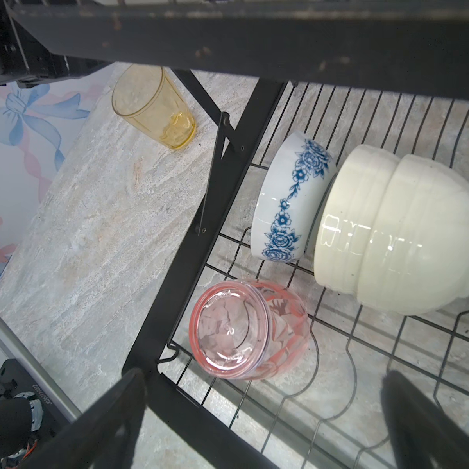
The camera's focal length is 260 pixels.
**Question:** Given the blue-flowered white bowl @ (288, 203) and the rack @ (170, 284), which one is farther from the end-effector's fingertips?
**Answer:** rack

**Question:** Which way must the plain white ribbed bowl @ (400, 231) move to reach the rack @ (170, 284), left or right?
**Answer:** left

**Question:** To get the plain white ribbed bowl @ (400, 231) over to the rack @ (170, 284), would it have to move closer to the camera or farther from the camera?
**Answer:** farther

